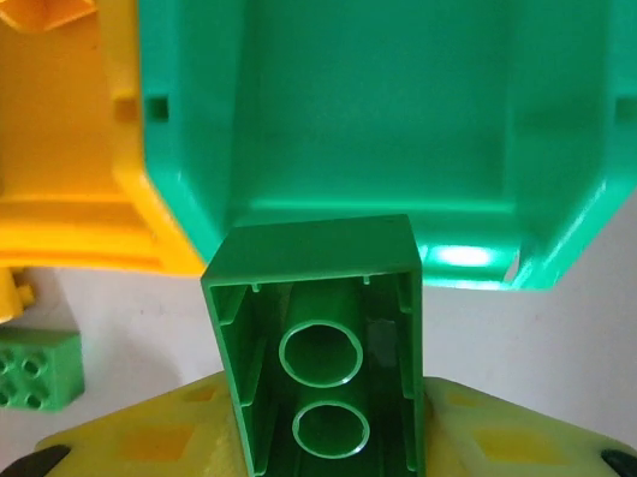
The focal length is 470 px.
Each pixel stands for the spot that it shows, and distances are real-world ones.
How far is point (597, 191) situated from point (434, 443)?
2.98 inches

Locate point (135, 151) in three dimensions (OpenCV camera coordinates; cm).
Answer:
(-4.8, -2.3, 12.3)

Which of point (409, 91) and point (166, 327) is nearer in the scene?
point (409, 91)

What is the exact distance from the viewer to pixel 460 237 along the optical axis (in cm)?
14.9

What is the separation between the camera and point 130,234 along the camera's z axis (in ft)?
0.540

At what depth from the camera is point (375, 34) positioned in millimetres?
179

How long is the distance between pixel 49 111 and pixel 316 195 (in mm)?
122

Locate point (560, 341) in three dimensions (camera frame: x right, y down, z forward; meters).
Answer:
(0.100, 0.043, 0.193)

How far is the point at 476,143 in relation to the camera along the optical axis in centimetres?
18.0

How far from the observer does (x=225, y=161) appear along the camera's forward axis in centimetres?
15.2

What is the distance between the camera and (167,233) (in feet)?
0.493

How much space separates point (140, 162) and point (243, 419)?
7.6 centimetres

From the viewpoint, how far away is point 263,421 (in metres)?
0.091

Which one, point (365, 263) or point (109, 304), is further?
point (109, 304)

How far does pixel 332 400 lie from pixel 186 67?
0.298 ft

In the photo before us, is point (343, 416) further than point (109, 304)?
No

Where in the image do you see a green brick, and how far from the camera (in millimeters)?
[320, 361], 80 millimeters

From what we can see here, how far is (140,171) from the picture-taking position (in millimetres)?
124
